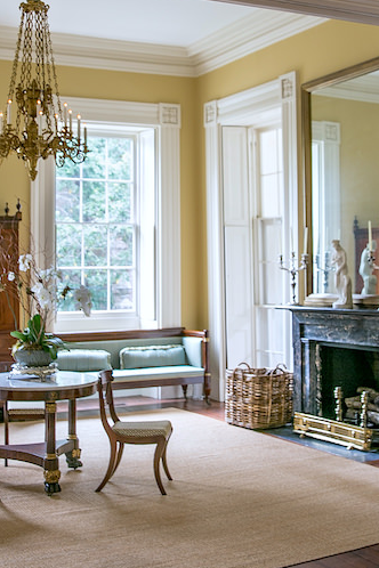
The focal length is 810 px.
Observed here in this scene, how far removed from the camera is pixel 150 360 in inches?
331

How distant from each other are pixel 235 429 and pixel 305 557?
3161 mm

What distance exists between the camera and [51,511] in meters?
4.75

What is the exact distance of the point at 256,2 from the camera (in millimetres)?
3158

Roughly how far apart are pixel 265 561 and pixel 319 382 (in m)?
3.21

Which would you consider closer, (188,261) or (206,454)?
(206,454)

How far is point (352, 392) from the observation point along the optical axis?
7.09 m

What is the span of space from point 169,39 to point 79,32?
96 cm

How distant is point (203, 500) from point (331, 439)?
201 cm

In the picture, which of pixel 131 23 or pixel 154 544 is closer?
pixel 154 544

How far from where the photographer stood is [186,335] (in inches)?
343

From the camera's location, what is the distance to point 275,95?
7.65 metres

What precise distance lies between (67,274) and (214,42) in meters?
2.87

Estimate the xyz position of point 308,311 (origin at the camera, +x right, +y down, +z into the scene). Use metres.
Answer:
(1.01, 0.23, 6.97)

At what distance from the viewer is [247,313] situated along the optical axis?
8.57m

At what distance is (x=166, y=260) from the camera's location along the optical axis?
887 cm

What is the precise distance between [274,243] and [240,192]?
774 mm

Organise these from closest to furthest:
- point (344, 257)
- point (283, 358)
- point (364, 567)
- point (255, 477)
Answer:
1. point (364, 567)
2. point (255, 477)
3. point (344, 257)
4. point (283, 358)

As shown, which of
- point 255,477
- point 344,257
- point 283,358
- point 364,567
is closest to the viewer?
point 364,567

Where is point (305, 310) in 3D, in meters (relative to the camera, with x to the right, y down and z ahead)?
(0.99, 0.22, 7.01)

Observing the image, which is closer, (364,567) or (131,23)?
(364,567)

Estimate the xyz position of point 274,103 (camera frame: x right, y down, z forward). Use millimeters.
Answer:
(821, -1746, 7736)

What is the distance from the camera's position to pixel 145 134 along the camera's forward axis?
9.00 meters
